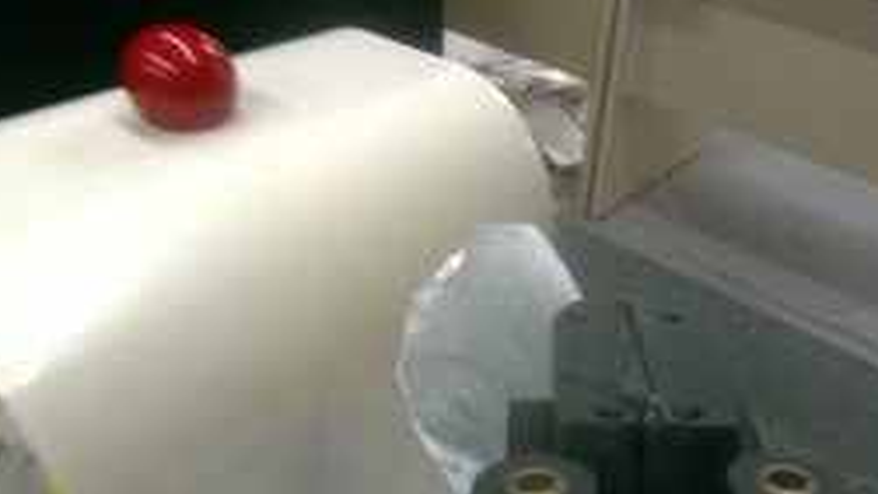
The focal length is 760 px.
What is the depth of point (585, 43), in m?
1.695
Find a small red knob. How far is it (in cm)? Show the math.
Position in the image: (176, 71)
Endpoints: (120, 77), (232, 77)
Apparent size = 232 - 120 = 112 px
True size ≈ 2.5 cm
Depth = focal length · true size / apparent size = 760 · 2.5 / 112 = 17.0 cm
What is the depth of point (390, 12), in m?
1.343
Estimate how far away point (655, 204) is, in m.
1.990
